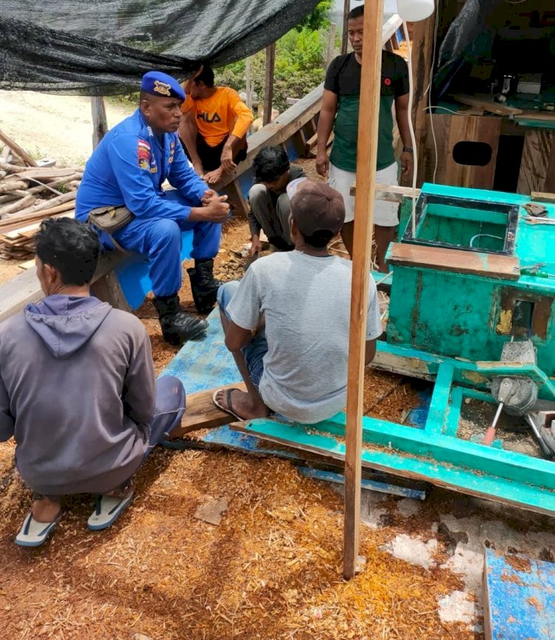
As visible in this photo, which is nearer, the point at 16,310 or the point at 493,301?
the point at 493,301

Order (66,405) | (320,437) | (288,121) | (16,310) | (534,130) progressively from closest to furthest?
(66,405)
(320,437)
(16,310)
(534,130)
(288,121)

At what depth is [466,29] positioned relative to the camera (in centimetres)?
577

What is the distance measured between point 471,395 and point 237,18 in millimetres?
3435

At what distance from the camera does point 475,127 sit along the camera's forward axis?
220 inches

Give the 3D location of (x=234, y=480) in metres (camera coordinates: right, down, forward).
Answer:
(-0.20, 0.73, 2.66)

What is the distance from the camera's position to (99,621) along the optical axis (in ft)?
6.73

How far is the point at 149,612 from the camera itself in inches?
82.2

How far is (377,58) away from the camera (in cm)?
149

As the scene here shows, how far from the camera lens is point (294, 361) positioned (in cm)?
237

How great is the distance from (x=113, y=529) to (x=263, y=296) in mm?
1162

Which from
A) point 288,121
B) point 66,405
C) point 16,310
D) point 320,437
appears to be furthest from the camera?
point 288,121

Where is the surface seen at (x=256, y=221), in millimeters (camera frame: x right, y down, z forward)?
(-161, -747, 4414)

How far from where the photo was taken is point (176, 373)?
334 centimetres

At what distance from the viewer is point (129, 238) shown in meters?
3.66

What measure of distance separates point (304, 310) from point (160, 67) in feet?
9.23

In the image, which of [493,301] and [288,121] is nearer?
[493,301]

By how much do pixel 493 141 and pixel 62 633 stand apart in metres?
5.38

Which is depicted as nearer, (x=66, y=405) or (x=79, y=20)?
(x=66, y=405)

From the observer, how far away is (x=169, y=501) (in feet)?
8.41

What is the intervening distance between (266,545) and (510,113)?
191 inches

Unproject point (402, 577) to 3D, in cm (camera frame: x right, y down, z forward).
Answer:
(47, 97, 219)

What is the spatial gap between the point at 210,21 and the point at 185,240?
1742 millimetres
